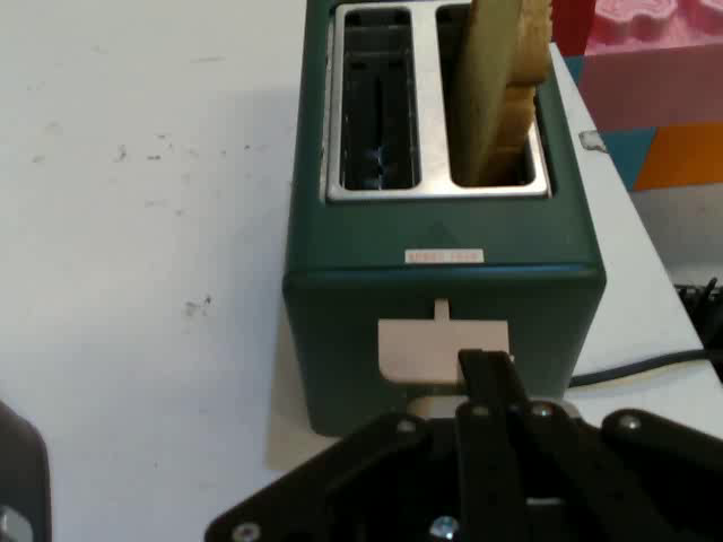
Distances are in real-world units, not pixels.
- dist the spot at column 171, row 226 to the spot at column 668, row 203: 1014 mm
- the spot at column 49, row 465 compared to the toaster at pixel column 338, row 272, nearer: the toaster at pixel column 338, row 272
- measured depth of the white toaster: not found
